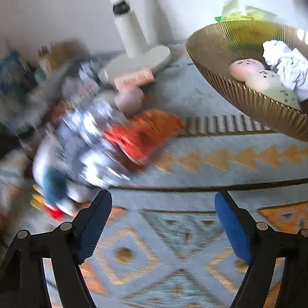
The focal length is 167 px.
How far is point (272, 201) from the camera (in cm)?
10.8
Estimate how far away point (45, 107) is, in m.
0.351
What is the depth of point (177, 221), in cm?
12.2
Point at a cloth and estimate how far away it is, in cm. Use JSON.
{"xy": [186, 254], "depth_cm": 10.5}
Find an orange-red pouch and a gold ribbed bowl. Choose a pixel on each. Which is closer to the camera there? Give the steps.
Orange-red pouch: pixel (143, 132), depth: about 13.9 cm
Gold ribbed bowl: pixel (280, 116), depth: about 8.5 cm
Comparison: 8.5 < 13.9
Closer to the camera: gold ribbed bowl
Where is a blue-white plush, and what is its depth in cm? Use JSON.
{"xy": [54, 181], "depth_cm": 13.2}
